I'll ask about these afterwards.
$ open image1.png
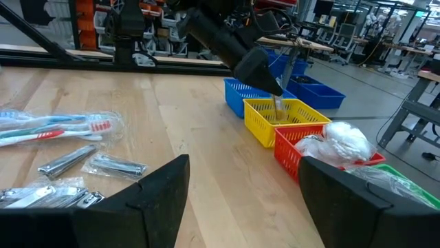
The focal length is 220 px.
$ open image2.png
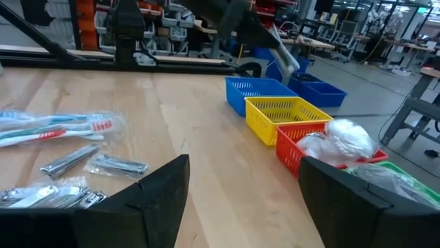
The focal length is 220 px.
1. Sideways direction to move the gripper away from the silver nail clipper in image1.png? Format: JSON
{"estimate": "right"}
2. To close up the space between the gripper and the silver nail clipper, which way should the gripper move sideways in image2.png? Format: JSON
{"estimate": "left"}
